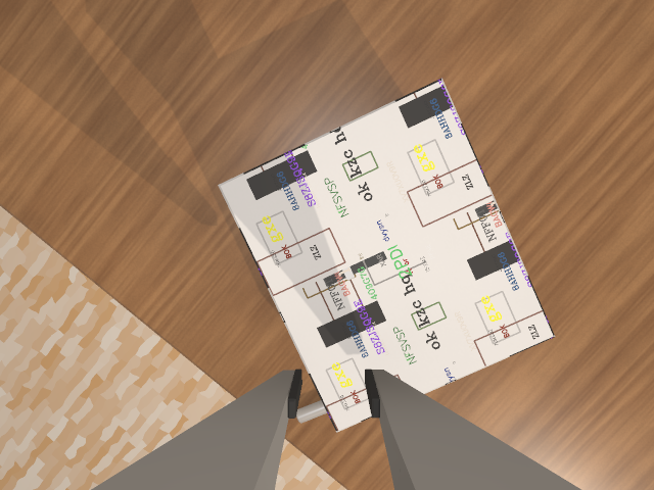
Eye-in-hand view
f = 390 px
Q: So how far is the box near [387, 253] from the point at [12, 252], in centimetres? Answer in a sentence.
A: The point at [12, 252] lies at a distance from the box near [387, 253] of about 115.9 cm.
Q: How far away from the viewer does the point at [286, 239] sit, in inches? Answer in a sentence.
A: The point at [286, 239] is at a depth of 5.2 in.
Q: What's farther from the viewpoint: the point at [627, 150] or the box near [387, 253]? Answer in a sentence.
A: Of the point at [627, 150] and the box near [387, 253], the more remote from the camera is the point at [627, 150].
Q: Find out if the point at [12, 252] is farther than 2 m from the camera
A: No
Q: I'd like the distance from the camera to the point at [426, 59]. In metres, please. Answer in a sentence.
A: The camera sees the point at [426, 59] at a depth of 0.168 m.
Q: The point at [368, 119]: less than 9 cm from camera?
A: No
